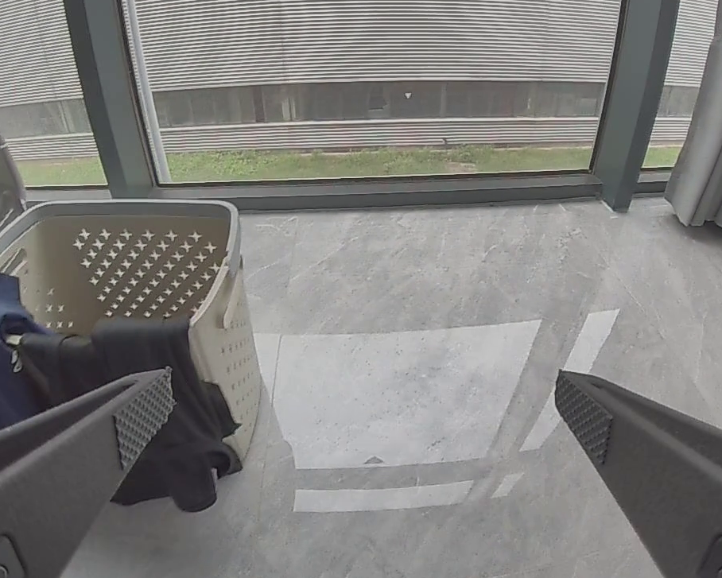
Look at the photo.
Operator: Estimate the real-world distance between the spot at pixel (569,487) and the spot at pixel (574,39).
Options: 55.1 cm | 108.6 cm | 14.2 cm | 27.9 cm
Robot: 108.6 cm
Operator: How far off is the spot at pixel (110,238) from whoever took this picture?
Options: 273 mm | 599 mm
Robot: 599 mm
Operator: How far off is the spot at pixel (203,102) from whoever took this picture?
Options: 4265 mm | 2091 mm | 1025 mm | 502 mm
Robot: 1025 mm
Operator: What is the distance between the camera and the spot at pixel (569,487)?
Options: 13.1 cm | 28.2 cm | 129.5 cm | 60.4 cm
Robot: 60.4 cm
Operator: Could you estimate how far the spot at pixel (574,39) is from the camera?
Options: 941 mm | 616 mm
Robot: 941 mm
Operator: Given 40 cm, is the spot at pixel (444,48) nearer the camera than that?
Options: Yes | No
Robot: No
